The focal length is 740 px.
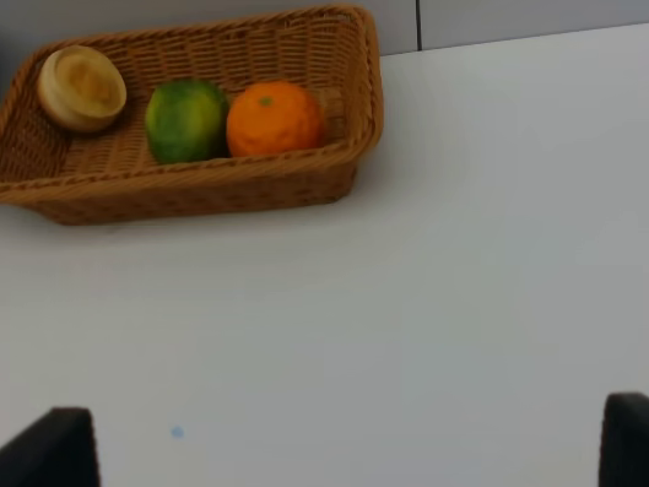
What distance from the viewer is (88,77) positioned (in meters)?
0.611

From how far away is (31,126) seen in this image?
0.604m

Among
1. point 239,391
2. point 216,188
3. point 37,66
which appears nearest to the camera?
point 239,391

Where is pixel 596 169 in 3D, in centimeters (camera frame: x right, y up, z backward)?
(19.8, 5.4, -54.4)

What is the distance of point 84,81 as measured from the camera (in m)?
0.607

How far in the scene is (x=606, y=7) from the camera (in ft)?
2.121

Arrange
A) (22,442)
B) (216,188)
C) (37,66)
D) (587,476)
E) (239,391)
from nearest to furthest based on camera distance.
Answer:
(22,442) < (587,476) < (239,391) < (216,188) < (37,66)

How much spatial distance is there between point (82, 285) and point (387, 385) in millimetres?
237

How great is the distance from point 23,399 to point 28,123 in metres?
0.240

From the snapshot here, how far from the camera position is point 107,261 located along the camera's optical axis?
54.7 cm

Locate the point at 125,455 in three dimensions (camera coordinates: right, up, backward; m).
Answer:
(-0.116, -0.124, -0.434)

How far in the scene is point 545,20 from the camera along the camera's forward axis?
655 millimetres

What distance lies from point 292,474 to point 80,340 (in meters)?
0.182

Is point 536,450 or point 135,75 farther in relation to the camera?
point 135,75

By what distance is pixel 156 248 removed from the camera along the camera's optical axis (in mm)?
550

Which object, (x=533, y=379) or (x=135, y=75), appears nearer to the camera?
(x=533, y=379)

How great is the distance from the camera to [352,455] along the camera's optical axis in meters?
0.414

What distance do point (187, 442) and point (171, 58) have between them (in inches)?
13.75

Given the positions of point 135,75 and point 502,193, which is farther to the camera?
point 135,75

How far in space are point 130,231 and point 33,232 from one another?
0.261 feet

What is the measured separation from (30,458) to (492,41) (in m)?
0.637

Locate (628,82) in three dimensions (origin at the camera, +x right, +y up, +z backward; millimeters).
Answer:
(246, 130, -606)

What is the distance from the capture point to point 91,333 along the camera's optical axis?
50.1cm
